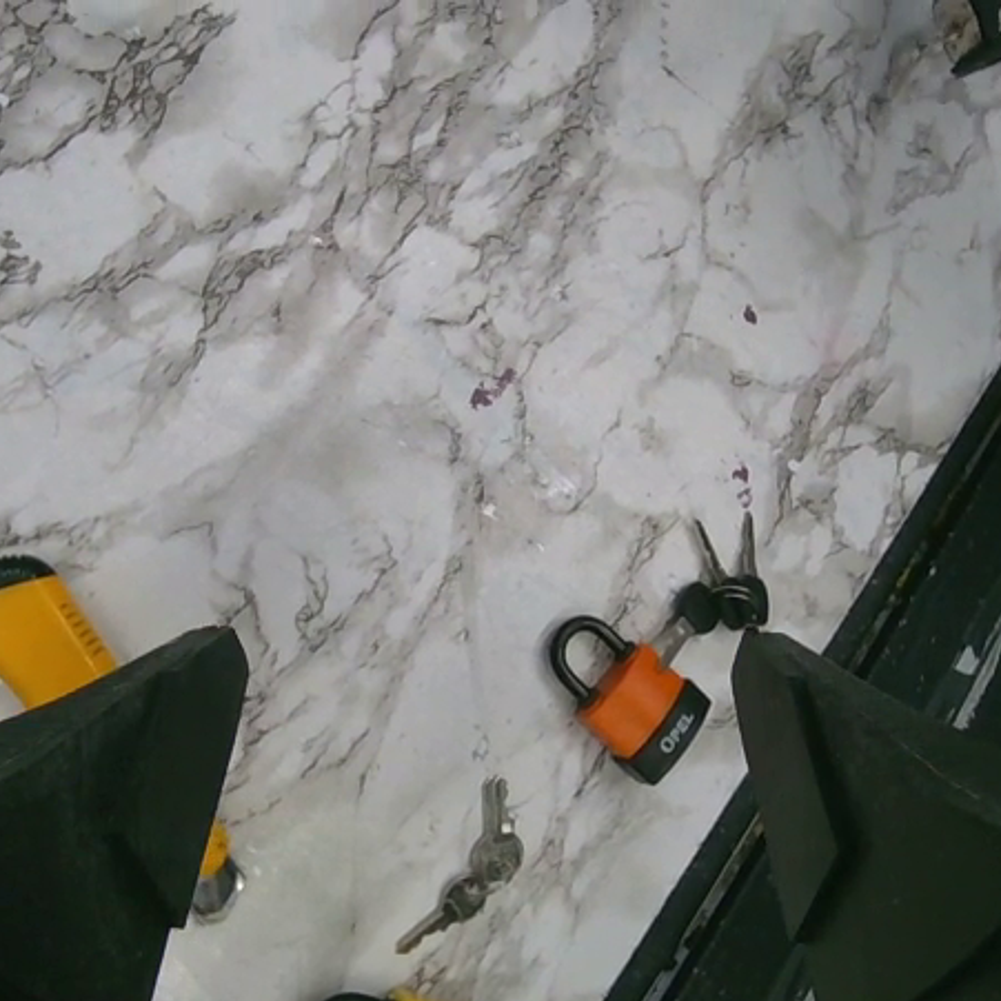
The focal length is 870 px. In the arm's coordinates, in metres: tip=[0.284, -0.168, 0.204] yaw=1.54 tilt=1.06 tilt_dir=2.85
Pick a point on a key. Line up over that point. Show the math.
Key: pixel (462, 900)
Where the gripper would land: (294, 657)
Gap right in the picture ≈ 0.068 m
Gap up in the picture ≈ -0.095 m
Picture right, in the arm's axes = (cos(yaw), sin(yaw)) = (cos(1.54), sin(1.54)) = (0.031, 1.000)
Picture up, in the arm's axes = (-sin(yaw), cos(yaw)) = (-1.000, 0.031)
Move = gap right · picture right + gap up · picture up = 0.068 · (0.031, 1.000) + (-0.095) · (-1.000, 0.031) = (0.097, 0.065) m
Target = tip + move = (0.284, -0.168) + (0.097, 0.065) = (0.381, -0.103) m
Length of the move = √(0.097² + 0.065²) = 0.117 m
Lined up already (within 0.02 m)? 0.117 ≥ 0.02, so no
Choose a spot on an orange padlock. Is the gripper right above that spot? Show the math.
Orange padlock: pixel (644, 709)
Where the gripper would land: (294, 657)
Gap right in the picture ≈ 0.139 m
Gap up in the picture ≈ -0.022 m
Picture right, in the arm's axes = (cos(yaw), sin(yaw)) = (cos(1.54), sin(1.54)) = (0.031, 1.000)
Picture up, in the arm's axes = (-sin(yaw), cos(yaw)) = (-1.000, 0.031)
Move = gap right · picture right + gap up · picture up = 0.139 · (0.031, 1.000) + (-0.022) · (-1.000, 0.031) = (0.026, 0.138) m
Target = tip + move = (0.284, -0.168) + (0.026, 0.138) = (0.310, -0.030) m
Length of the move = √(0.026² + 0.138²) = 0.140 m
Lined up (within 0.02 m)? 0.140 ≥ 0.02, so no
